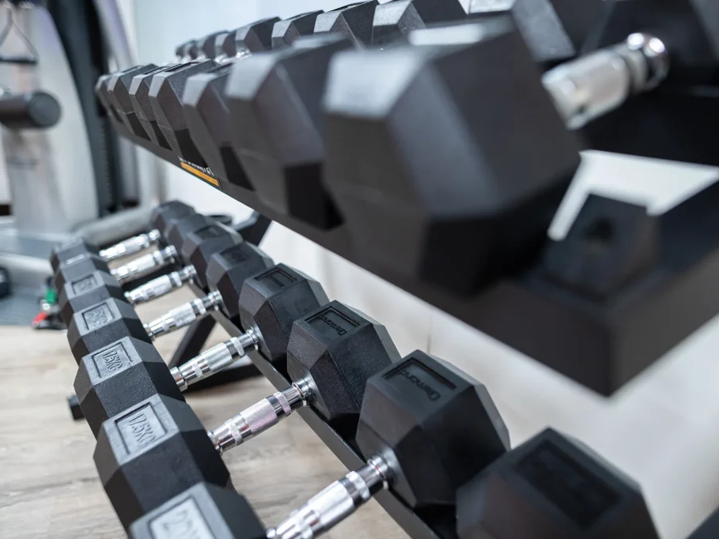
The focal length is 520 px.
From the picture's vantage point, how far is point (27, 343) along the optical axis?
1.69 m

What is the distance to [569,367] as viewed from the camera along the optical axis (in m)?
0.26

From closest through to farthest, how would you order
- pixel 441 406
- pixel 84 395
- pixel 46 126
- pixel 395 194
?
pixel 395 194, pixel 441 406, pixel 84 395, pixel 46 126

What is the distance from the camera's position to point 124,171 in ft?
8.78

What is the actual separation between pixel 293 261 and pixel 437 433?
1140 mm

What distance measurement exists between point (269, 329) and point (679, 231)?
2.32 feet

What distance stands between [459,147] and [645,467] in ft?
2.27

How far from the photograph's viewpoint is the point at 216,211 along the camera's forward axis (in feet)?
7.10

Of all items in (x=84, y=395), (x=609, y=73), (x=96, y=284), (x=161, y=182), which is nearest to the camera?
(x=609, y=73)

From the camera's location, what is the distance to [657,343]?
0.27 m

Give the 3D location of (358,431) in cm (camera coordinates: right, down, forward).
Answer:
(0, 21, 68)

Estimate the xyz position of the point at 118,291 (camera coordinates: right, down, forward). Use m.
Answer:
(-0.53, 0.05, 1.15)

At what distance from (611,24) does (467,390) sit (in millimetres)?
409

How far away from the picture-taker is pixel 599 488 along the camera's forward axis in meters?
0.48

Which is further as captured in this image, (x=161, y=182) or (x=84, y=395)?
(x=161, y=182)

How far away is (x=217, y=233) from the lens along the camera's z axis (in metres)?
1.28

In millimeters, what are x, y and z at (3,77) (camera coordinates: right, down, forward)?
(-1383, -749, 2031)

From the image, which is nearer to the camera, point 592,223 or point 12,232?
point 592,223

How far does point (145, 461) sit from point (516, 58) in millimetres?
560

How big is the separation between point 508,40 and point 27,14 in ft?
7.58

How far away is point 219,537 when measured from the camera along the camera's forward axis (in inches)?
18.7

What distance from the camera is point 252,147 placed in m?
0.37

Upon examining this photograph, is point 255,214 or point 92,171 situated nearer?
point 255,214
